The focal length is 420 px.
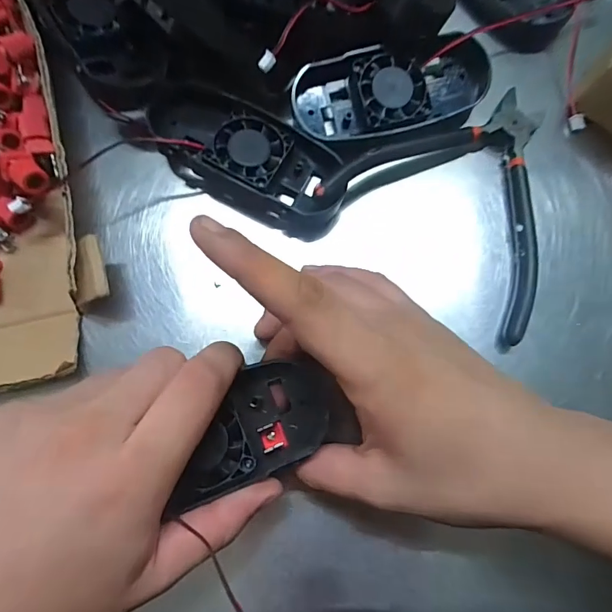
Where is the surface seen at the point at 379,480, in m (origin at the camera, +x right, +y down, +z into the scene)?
(0.029, 0.070, 0.166)

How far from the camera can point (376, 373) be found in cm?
14.8

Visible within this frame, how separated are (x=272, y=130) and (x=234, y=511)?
0.20m

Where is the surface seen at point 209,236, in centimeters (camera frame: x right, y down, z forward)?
(-3.3, -2.4, 14.5)

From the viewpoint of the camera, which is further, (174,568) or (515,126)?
(515,126)

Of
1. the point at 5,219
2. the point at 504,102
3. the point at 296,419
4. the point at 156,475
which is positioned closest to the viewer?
the point at 156,475

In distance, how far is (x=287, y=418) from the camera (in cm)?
19.5

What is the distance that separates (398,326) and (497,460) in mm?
62

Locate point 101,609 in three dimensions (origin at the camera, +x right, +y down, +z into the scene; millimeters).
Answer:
(-74, 110, 151)

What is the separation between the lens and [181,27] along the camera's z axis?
0.23 meters

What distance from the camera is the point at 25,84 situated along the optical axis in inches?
9.31

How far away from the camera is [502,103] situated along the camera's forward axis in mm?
250

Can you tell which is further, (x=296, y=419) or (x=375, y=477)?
(x=296, y=419)

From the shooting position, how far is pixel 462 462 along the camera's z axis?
154 mm

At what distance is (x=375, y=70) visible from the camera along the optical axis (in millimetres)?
239

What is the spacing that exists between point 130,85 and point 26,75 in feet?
0.20

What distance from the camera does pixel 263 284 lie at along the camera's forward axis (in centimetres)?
14.8

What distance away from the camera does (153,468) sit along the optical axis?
152mm

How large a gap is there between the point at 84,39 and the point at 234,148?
0.10 meters

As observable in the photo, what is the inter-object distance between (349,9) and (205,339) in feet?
0.71

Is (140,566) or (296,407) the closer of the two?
(140,566)

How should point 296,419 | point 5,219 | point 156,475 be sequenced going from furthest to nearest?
point 5,219, point 296,419, point 156,475
